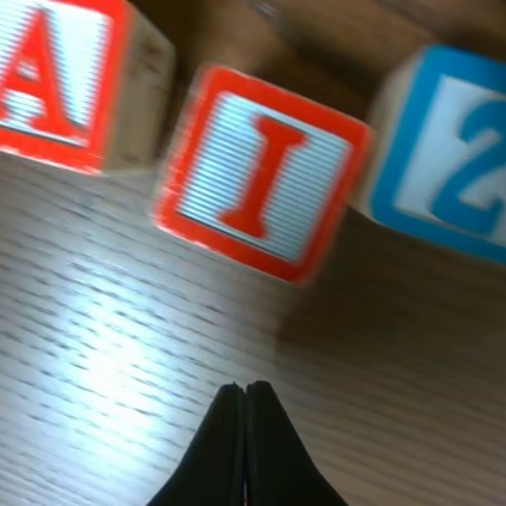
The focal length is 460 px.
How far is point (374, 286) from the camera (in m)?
0.110
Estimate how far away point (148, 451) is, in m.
0.125
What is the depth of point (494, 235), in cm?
7.5
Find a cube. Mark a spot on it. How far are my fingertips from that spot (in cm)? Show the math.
Where the fingertips would meet: pixel (238, 418), depth ≈ 9.5 cm
Cube: pixel (266, 156), depth ≈ 7.6 cm
Forward = object depth - fingertip depth = 7.6 - 9.5 = -1.9 cm
Right of the fingertips ≈ 0.5 cm
Down from the fingertips ≈ -5.1 cm
Total distance = √(forward² + right² + down²) = √((-1.9)² + 0.5² + (-5.1)²) = 5.5 cm
